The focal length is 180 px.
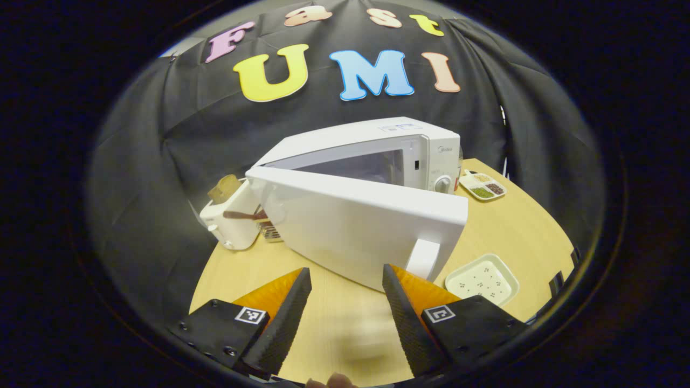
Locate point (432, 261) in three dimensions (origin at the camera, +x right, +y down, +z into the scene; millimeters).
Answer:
(74, 62, 123)

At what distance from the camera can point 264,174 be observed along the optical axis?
267 millimetres

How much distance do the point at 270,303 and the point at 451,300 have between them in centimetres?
11.2

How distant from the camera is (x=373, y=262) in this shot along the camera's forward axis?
0.714ft

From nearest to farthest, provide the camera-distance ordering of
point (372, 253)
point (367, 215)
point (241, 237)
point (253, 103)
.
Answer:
point (367, 215) < point (372, 253) < point (241, 237) < point (253, 103)

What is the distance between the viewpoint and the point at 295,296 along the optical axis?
94 millimetres

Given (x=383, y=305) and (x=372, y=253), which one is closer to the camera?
(x=372, y=253)

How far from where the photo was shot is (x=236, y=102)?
21.84 inches

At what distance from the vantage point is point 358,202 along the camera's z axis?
0.16 meters

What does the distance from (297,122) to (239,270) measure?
700mm

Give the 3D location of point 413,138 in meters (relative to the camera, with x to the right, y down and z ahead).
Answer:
(0.134, -0.130, 0.305)

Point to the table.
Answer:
(517, 226)

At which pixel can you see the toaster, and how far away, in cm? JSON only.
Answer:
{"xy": [229, 218], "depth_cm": 38.5}

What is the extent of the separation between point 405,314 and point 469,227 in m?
0.44

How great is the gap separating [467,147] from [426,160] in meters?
0.74

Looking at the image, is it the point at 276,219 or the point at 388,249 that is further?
the point at 276,219

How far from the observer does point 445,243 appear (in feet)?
0.43

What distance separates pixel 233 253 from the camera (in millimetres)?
448

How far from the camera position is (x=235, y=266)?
0.40m
